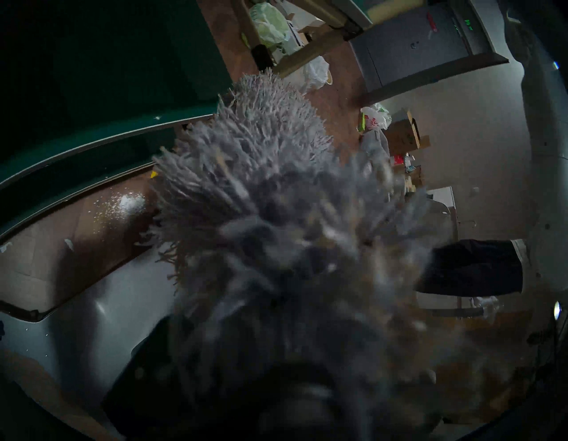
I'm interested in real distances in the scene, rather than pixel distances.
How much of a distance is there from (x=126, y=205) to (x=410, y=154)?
362.5 centimetres

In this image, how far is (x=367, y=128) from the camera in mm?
2677

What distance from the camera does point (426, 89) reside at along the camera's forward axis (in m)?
2.642

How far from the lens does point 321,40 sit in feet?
0.987

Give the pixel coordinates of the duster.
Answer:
(277,196)

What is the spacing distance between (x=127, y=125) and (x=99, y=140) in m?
0.049

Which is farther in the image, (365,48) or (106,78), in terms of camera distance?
(365,48)

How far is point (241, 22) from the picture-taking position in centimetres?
35.4

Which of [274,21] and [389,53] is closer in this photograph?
[274,21]

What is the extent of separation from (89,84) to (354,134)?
2820 millimetres

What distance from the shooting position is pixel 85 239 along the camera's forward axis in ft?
1.740

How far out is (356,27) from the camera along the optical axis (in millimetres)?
261

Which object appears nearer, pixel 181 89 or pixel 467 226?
pixel 181 89

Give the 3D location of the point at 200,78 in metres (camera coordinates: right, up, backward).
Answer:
(-0.161, 0.286, -0.408)

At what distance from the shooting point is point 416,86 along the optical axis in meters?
2.635

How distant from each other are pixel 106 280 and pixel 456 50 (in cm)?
586.5

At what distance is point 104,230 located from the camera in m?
0.572

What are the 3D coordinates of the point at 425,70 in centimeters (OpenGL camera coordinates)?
(199.8, 202.1, -249.0)
